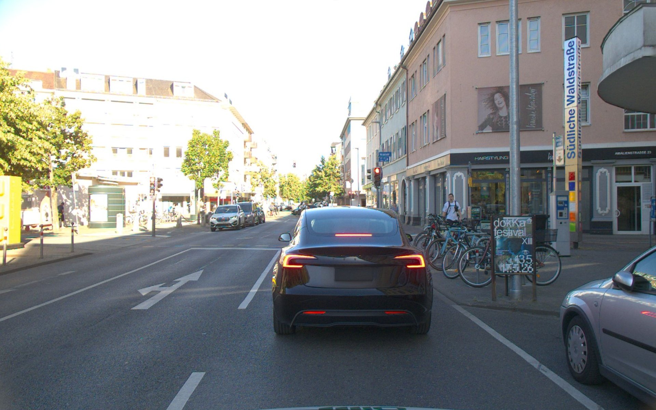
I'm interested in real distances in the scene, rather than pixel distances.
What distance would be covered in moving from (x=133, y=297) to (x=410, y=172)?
30.9 meters

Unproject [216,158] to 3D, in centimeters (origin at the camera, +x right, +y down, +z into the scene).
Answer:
(-940, -330, 4439)

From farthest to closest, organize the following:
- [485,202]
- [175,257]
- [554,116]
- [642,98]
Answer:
[485,202] → [554,116] → [175,257] → [642,98]

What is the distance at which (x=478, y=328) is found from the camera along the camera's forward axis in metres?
6.84

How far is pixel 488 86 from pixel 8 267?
21467mm

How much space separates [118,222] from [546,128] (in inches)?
1067

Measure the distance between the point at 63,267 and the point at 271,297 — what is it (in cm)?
858

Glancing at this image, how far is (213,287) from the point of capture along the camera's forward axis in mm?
10023

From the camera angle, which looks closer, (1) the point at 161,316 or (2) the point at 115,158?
(1) the point at 161,316

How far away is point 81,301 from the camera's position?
8.89 m

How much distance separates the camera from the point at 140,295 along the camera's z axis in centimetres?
928

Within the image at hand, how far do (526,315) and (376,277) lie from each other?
300 cm

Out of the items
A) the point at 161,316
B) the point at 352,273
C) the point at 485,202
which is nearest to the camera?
the point at 352,273

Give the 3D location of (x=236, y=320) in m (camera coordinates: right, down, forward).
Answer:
(-1.28, 1.50, 7.30)

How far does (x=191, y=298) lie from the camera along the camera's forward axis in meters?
8.96

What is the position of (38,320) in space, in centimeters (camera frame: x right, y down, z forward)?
(-401, 154, 749)

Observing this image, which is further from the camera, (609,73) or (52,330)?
(609,73)

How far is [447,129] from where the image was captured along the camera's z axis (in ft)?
93.0

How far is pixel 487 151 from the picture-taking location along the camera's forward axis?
1055 inches

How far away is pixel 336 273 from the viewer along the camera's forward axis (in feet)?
18.8

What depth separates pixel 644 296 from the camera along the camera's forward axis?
13.0 ft

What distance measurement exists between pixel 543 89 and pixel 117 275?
21.2 m

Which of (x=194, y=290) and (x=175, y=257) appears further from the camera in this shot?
(x=175, y=257)
